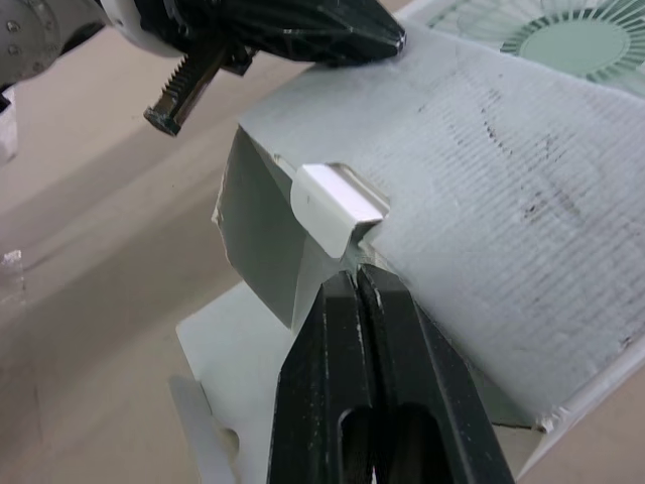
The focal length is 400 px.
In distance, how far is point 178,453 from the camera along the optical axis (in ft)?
0.564

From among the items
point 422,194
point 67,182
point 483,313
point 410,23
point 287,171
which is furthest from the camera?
point 67,182

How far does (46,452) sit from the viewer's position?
0.194 meters

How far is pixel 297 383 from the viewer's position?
0.066m

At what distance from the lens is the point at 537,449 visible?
7.5 cm

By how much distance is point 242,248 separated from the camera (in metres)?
0.163

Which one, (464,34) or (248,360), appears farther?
(248,360)

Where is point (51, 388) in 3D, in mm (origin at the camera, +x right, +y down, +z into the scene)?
(-148, 80, 216)

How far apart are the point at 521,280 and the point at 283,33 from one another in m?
0.124

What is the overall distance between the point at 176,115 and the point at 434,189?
0.379 feet

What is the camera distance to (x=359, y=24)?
0.141 metres

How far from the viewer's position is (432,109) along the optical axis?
12.7 centimetres

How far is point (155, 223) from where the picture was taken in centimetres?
27.2

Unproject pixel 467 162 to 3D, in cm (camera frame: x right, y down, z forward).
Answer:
(4.0, -2.2, 10.9)

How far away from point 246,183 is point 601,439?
6.12 inches

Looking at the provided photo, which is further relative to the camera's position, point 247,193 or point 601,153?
point 247,193

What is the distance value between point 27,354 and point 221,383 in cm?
14.1

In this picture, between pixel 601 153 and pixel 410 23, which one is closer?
pixel 601 153

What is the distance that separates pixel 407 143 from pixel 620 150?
54mm

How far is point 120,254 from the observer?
0.867 feet

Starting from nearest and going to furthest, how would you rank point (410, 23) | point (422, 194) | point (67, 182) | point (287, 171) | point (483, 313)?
point (483, 313), point (422, 194), point (287, 171), point (410, 23), point (67, 182)

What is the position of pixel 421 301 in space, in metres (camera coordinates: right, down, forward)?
(0.023, 0.013, 0.091)

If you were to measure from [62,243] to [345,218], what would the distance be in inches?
10.63
